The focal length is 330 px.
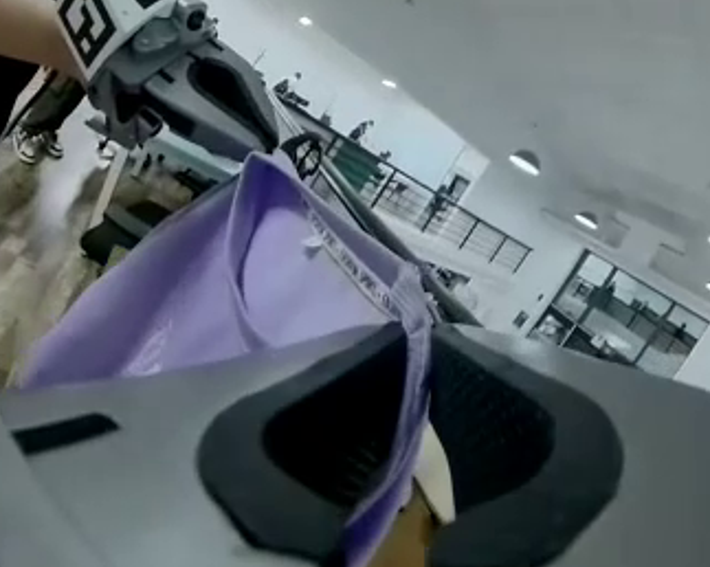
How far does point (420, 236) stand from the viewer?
20.292 feet

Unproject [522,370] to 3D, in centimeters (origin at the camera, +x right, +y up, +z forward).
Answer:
(4.0, -2.4, 8.0)

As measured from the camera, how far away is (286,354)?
95mm

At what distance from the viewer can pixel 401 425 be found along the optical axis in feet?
0.39

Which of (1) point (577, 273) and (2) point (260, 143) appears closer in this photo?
(2) point (260, 143)

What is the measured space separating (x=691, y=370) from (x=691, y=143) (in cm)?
456.1

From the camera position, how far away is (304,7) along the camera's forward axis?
387.4 centimetres

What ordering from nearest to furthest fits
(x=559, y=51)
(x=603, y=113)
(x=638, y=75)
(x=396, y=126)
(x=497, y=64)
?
(x=638, y=75) < (x=559, y=51) < (x=603, y=113) < (x=497, y=64) < (x=396, y=126)

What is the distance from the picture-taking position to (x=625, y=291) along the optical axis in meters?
5.51

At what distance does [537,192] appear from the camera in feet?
18.64

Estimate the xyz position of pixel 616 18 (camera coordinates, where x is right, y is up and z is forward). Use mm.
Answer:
(2238, 2127, 1644)

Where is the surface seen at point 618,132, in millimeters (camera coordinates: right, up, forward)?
(3309, 1678, 3032)

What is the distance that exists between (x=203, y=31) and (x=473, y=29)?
430.4 centimetres

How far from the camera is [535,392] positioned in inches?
2.81

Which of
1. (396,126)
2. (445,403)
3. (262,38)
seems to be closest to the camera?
(445,403)

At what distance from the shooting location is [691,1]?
3.323ft

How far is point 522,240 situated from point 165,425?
6.99 metres

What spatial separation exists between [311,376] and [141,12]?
0.24 meters

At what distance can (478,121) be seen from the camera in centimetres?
479.6

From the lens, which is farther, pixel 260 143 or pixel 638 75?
pixel 638 75

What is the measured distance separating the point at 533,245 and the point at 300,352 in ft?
23.28

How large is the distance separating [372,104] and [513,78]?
2.37 metres
